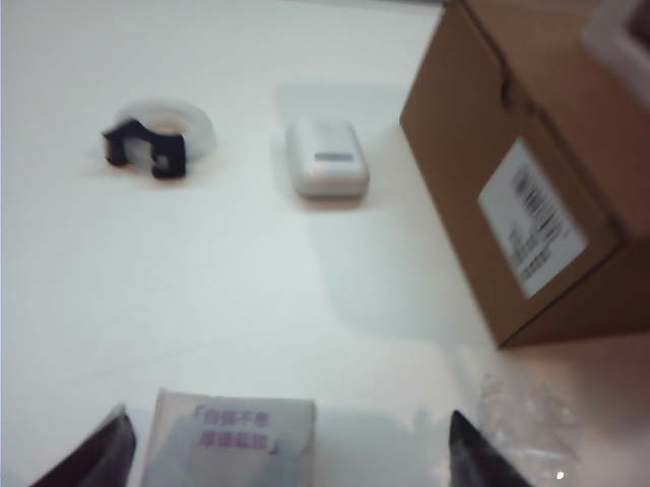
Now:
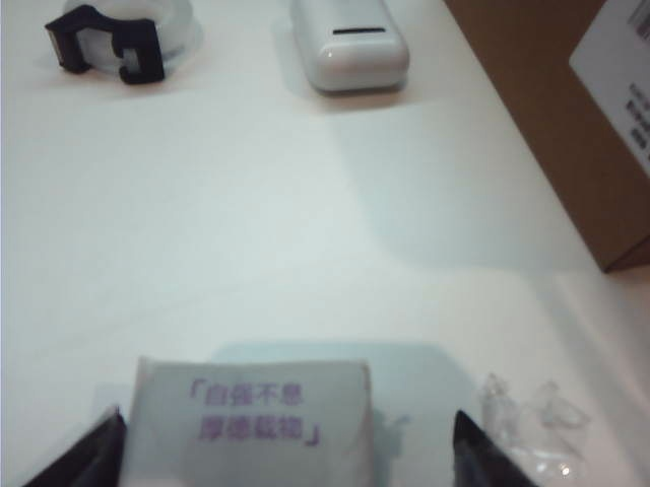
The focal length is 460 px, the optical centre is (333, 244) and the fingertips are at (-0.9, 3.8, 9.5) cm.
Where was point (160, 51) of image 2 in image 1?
[185, 157]
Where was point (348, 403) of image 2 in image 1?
[299, 428]
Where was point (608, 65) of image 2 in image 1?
[500, 207]
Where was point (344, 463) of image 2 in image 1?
[294, 467]
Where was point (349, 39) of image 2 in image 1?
[326, 162]
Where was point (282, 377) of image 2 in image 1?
[257, 408]
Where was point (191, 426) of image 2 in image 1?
[193, 436]
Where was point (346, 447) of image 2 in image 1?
[295, 457]
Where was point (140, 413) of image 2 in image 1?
[159, 426]
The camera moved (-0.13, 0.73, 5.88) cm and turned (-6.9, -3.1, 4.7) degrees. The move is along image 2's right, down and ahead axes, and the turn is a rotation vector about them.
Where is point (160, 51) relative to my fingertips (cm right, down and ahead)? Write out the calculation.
In image 1: (185, 157)
Lens distortion: small
Without the rotation = (185, 157) rotated by (6.9, 3.1, -4.7) degrees = (199, 112)
Disparity in y = 112 - 51 = 61 px
Pixels from centre = 112 - 244 = -132 px
Depth = (focal length × move down - pixels from centre × move ahead) / disparity = (460 × 0.73 - (-132) × 5.88) / 61 = (335.8 - (-776.16)) / 61 = 1111.96 / 61 = 18.2 cm
Right of the camera = (x - centre x) × depth / focal length = (160 - 333) × 18.2 / 460 = -6.8 cm
Down from the camera = (y - centre y) × depth / focal length = (51 - 244) × 18.2 / 460 = -7.6 cm
Offset = (right, down, depth) - fingertips = (-6.8, -7.6, 18.2) - (-0.9, 3.8, 9.5) = (-5.9, -11.4, 8.7) cm
Between the fingers? no
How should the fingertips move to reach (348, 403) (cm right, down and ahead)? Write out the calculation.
In image 1: (299, 428)
Lens distortion: small
Without the rotation = (299, 428) rotated by (6.9, 3.1, -4.7) degrees = (337, 367)
Disparity in y = 367 - 403 = -36 px
Pixels from centre = 367 - 244 = 123 px
Depth = (focal length × move down - pixels from centre × move ahead) / disparity = (460 × 0.73 - 123 × 5.88) / (-36) = (335.8 - 723.24) / (-36) = -387.44 / (-36) = 10.8 cm
Right of the camera = (x - centre x) × depth / focal length = (348 - 333) × 10.8 / 460 = 0.4 cm
Down from the camera = (y - centre y) × depth / focal length = (403 - 244) × 10.8 / 460 = 3.7 cm
Offset = (right, down, depth) - fingertips = (0.4, 3.7, 10.8) - (-0.9, 3.8, 9.5) = (1.3, -0.1, 1.3) cm
Between the fingers? maybe
